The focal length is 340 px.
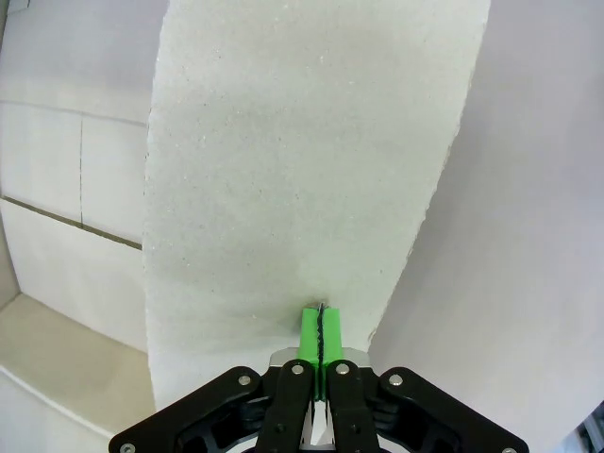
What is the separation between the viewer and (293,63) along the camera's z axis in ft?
0.31

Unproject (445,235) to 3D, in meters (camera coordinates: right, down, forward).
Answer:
(0.093, 0.000, 0.210)

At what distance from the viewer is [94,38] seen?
0.18 meters

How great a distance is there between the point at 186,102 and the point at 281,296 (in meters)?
0.08

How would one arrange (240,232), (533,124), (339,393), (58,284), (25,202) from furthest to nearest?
(58,284)
(25,202)
(533,124)
(240,232)
(339,393)

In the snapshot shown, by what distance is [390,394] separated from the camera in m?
0.09

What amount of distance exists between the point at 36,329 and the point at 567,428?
2.106ft

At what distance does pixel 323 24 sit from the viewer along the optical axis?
89 mm

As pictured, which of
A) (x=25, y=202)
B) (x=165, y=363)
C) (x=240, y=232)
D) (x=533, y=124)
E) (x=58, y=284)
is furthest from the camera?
(x=58, y=284)

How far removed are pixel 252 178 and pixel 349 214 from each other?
0.118 feet

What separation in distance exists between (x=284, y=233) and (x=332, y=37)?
0.223 feet

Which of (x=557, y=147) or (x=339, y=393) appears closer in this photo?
(x=339, y=393)

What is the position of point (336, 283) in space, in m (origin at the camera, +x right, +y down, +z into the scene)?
(0.013, 0.019, 0.132)

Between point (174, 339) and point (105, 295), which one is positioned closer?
point (174, 339)

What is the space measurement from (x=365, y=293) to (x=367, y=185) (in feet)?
0.15

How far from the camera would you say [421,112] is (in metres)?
0.10

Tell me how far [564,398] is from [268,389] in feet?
1.22

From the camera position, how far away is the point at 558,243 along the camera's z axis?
0.20 metres

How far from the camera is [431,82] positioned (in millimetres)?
99

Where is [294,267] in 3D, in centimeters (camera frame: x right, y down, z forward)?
(-0.3, 1.2, 12.7)

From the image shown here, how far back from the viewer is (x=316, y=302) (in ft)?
0.44

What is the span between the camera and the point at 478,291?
0.22 m

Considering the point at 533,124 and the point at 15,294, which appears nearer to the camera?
the point at 533,124
